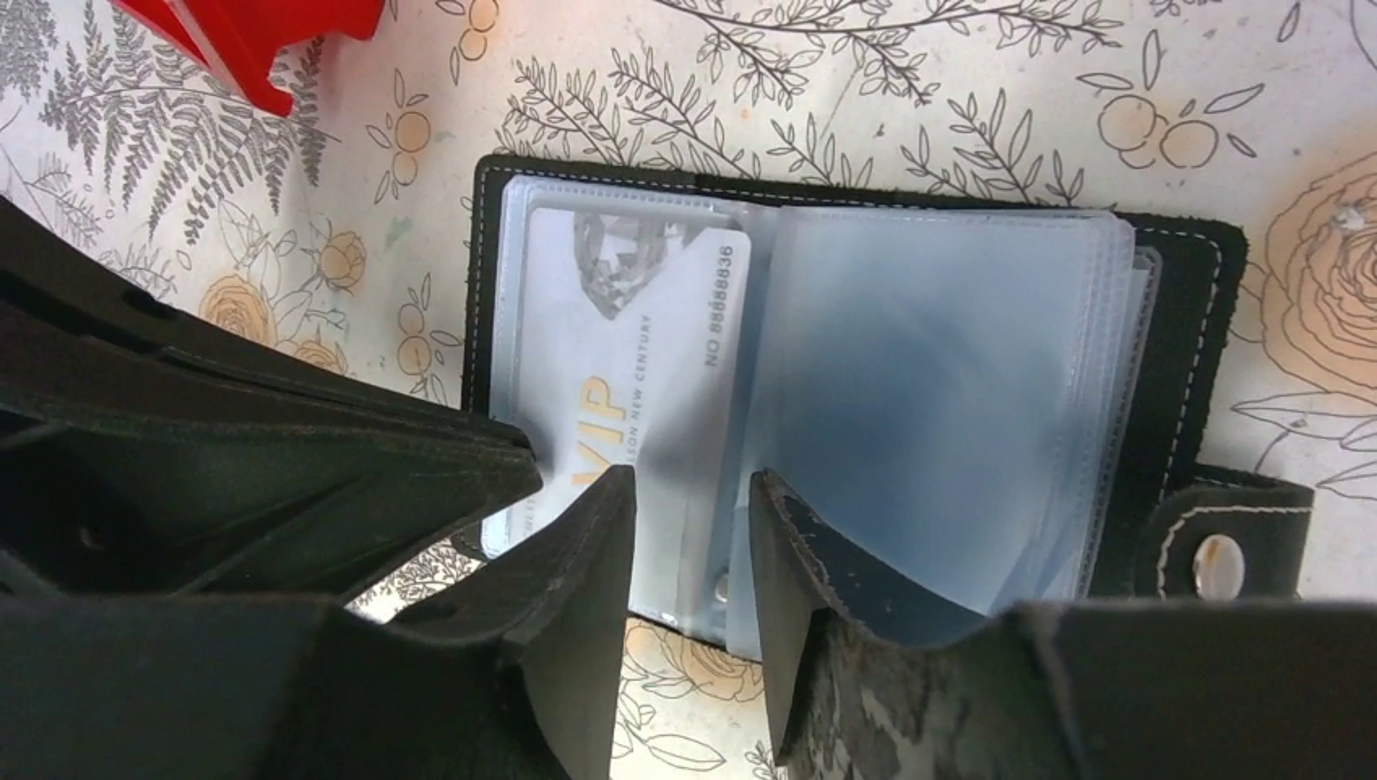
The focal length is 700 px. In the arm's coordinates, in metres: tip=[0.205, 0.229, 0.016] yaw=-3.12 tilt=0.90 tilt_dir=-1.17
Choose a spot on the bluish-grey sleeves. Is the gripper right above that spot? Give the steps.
Bluish-grey sleeves: at (942, 356)
Going straight down, the gripper lands at: (700, 481)
Error right in the picture: about 0.051 m
Error up in the picture: about 0.027 m
Picture right, in the arm's axes = (cos(yaw), sin(yaw)) = (cos(-3.12), sin(-3.12)) = (-1.000, -0.022)
Picture up, in the arm's axes = (-sin(yaw), cos(yaw)) = (0.022, -1.000)
Move = error right * picture right + error up * picture up = 0.051 * (-1.000, -0.022) + 0.027 * (0.022, -1.000) = (-0.050, -0.028) m
Goal = tip + move = (0.205, 0.229) + (-0.050, -0.028) = (0.155, 0.201) m
Length of the move = sqrt((-0.050)^2 + (-0.028)^2) = 0.057 m
Lined up (within 0.02 m)? 0.057 >= 0.02, so no
